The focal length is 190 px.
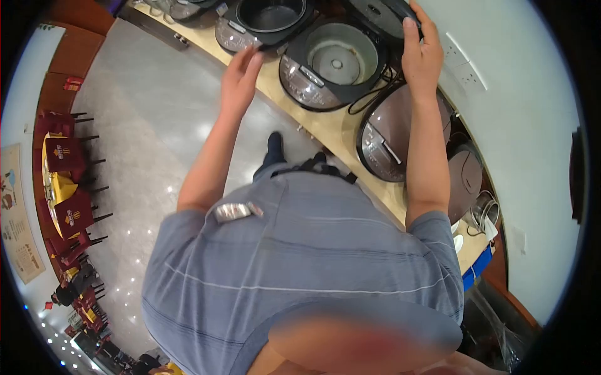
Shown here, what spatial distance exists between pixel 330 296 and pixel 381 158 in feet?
1.190

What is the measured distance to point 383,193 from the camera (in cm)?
61.7

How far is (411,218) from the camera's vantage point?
12.94 inches

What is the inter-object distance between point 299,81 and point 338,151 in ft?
0.907

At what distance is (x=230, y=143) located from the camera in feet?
1.266

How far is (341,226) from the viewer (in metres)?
0.250

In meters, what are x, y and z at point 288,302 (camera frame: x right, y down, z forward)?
(-0.002, 0.121, 0.156)

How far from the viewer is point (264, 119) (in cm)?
137.5

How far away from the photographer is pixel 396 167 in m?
0.432

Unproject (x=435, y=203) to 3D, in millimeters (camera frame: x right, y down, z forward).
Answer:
(271, 50, 281)

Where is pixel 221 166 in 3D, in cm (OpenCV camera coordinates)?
(-14.5, -2.1, 38.6)

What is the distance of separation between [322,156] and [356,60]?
2.955 ft

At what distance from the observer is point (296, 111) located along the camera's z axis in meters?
0.596

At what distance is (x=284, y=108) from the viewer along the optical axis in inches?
23.55

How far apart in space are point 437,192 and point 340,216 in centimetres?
19.7

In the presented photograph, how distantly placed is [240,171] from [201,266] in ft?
4.058

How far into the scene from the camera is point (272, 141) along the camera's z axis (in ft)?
4.447
